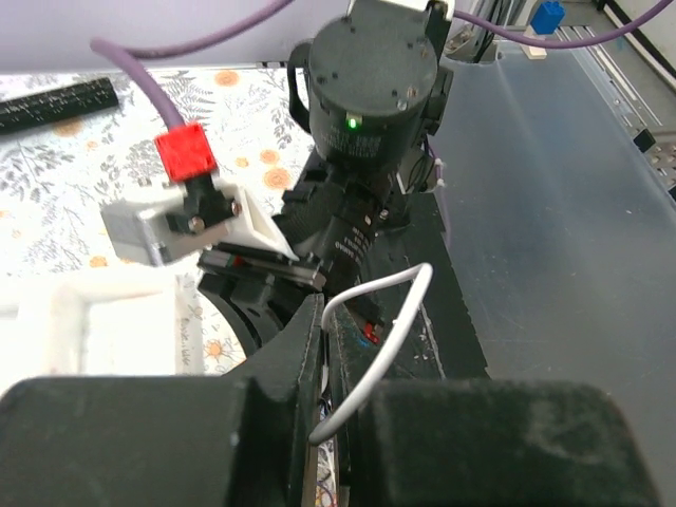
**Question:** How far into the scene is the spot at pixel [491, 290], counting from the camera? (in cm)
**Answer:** 50.9 cm

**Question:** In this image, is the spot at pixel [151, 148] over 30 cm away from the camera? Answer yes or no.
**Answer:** Yes

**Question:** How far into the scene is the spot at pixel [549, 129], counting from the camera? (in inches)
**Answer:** 26.3 in

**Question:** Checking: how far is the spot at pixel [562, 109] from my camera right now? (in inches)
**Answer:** 27.4 in

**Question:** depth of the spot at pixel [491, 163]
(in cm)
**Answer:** 61.7 cm

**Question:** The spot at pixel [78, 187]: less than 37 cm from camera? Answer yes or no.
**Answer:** No

